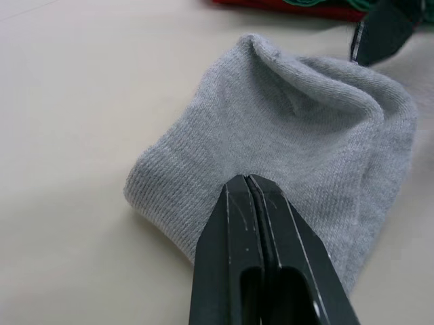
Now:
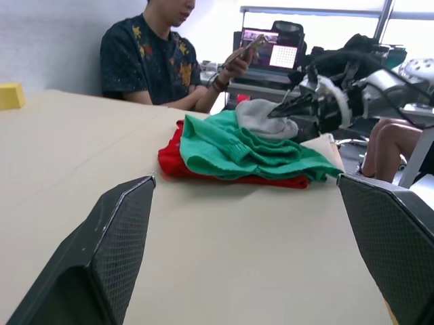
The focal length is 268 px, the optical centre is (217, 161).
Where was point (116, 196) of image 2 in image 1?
on the gripper
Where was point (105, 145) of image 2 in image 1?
out of view
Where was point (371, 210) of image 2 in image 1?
on the gripper
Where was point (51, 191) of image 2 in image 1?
[56, 14]
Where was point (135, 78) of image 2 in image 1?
out of view
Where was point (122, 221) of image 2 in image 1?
on the gripper
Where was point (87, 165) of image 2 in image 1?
out of view
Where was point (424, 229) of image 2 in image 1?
on the gripper
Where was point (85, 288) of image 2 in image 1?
on the gripper
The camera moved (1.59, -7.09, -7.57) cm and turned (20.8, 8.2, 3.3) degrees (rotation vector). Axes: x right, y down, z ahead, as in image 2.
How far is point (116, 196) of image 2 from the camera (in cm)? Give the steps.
Match in image 1: it moves with the camera, so can't triangulate
Estimated depth ≈ 7.5 cm
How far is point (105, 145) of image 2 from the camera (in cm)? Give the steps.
Match in image 1: out of view, so can't triangulate
Estimated depth ≈ 45.8 cm
